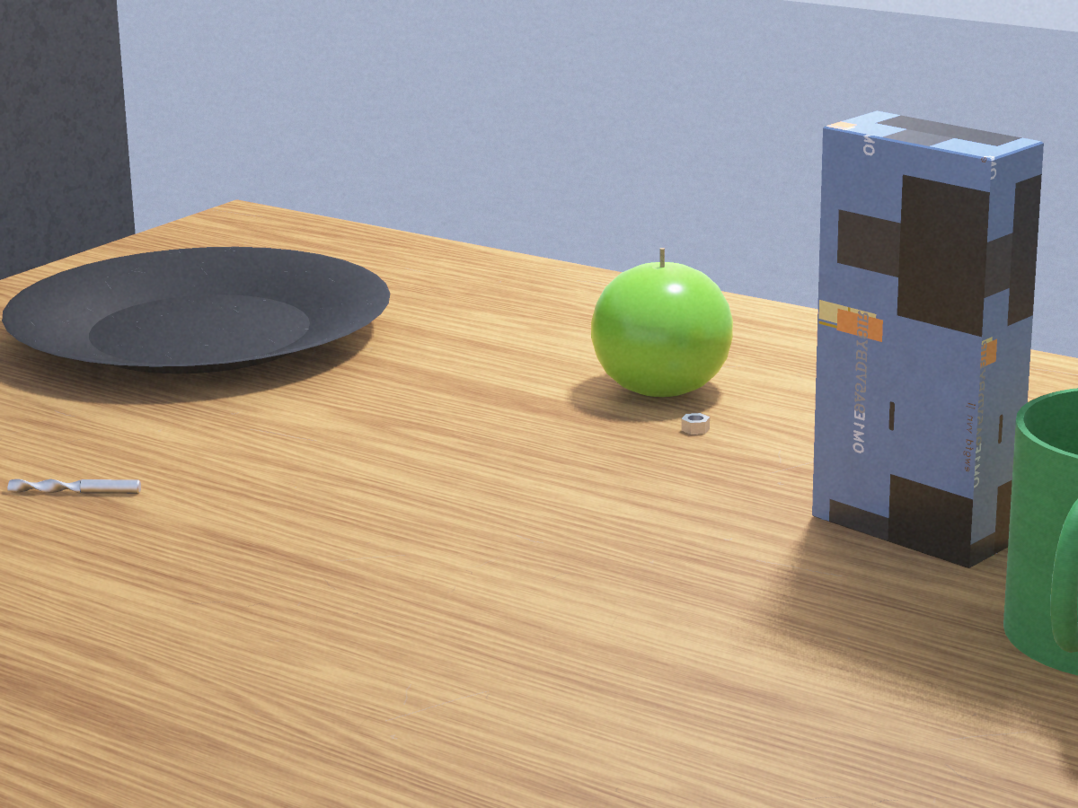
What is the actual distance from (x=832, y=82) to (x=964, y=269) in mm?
4254

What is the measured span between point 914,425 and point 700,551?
0.365 ft

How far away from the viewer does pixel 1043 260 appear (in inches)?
152.45

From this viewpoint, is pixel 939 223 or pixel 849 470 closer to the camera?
pixel 939 223

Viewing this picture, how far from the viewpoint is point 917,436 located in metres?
1.018

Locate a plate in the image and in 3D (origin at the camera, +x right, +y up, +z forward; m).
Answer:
(196, 308), at (-0.203, 0.057, 1.369)

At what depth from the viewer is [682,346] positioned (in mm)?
1189

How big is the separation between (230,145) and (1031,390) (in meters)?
3.616

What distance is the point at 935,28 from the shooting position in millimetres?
5690

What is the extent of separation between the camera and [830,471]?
106.0cm

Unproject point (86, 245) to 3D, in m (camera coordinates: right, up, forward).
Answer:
(-0.324, 0.114, 1.657)

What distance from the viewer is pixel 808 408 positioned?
1209 mm

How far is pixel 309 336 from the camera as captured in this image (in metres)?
1.310

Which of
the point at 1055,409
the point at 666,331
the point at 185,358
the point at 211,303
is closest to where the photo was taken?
the point at 1055,409

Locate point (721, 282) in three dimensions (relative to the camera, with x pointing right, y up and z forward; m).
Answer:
(0.300, 0.199, 3.789)

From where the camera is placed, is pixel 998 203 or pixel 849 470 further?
pixel 849 470

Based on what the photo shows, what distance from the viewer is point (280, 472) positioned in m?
1.136

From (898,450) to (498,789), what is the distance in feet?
0.918
